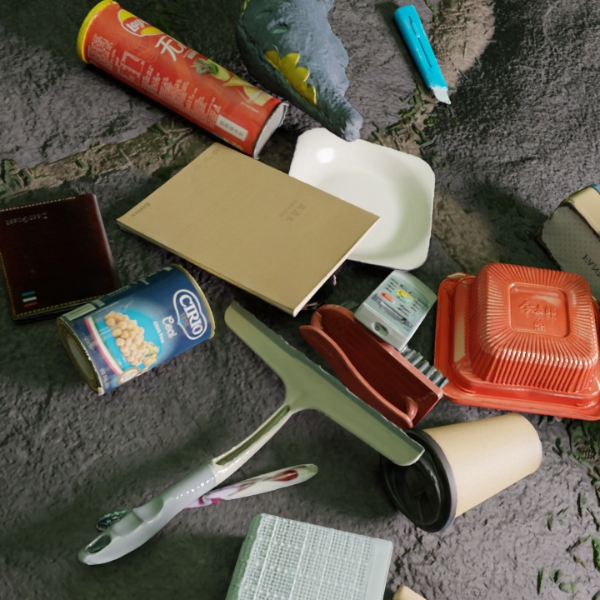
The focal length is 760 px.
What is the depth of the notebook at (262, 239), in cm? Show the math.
Edges: (118, 221), (376, 216)
Real span across the view ≈ 25.5 cm
Span in the image = √((376 − 118)² + (221 − 216)²) = 258 px
Distance = focal length × real span / span in the image = 760 × 25.5 / 258 = 75.1 cm
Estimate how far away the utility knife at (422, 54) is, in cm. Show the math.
Edges: (401, 6), (443, 102)
Real span across the view ≈ 13.7 cm
Span in the image = √((443 − 401)² + (102 − 6)²) = 105 px
Distance = focal length × real span / span in the image = 760 × 13.7 / 105 = 99.2 cm
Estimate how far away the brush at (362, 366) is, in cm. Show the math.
Edges: (311, 316), (427, 414)
Real span across the view ≈ 14.4 cm
Span in the image = √((427 − 311)² + (414 − 316)²) = 152 px
Distance = focal length × real span / span in the image = 760 × 14.4 / 152 = 72.0 cm
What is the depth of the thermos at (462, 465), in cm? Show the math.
Edges: (392, 502), (526, 418)
Real span across the view ≈ 14.4 cm
Span in the image = √((526 − 392)² + (502 − 418)²) = 158 px
Distance = focal length × real span / span in the image = 760 × 14.4 / 158 = 69.3 cm
